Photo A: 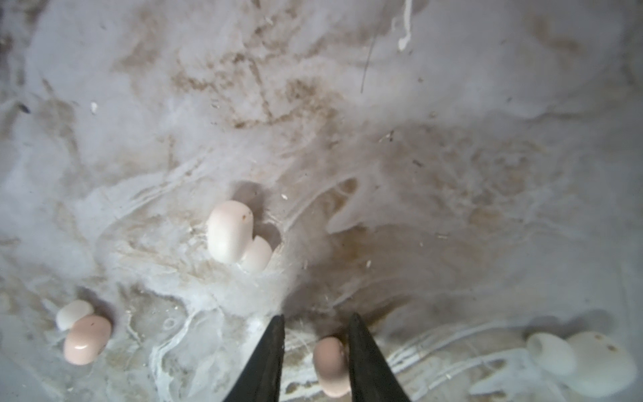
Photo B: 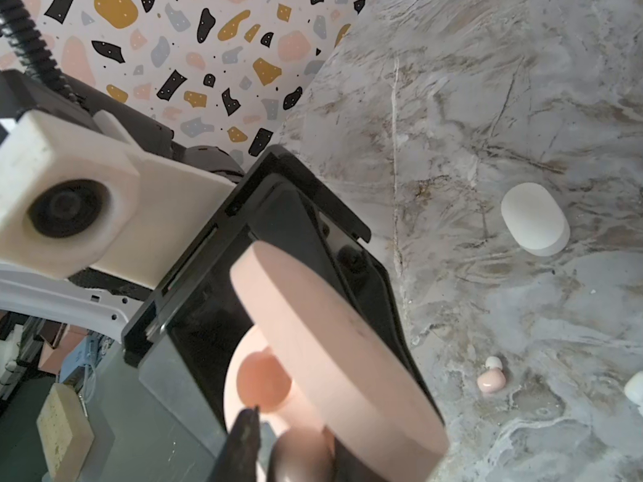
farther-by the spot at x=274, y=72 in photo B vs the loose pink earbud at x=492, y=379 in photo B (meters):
0.378
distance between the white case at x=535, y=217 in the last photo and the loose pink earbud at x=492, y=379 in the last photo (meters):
0.126
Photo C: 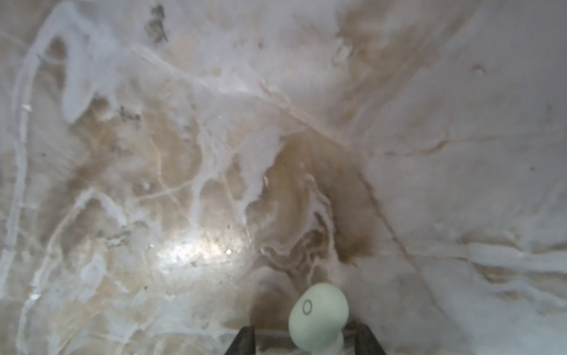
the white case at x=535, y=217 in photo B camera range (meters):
0.353
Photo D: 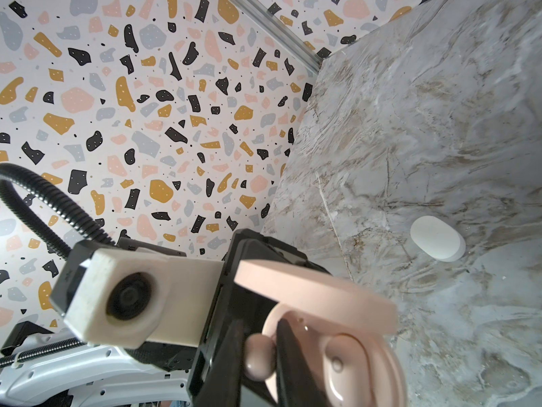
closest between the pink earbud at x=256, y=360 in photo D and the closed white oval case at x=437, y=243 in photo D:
pink earbud
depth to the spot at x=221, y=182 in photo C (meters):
0.084
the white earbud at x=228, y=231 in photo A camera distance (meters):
0.075
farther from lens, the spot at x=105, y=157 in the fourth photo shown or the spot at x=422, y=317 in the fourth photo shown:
spot at x=105, y=157 in the fourth photo shown
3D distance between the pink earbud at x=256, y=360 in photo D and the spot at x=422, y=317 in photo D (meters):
0.305
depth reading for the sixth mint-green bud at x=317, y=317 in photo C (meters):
0.085
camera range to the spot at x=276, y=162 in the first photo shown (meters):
0.080
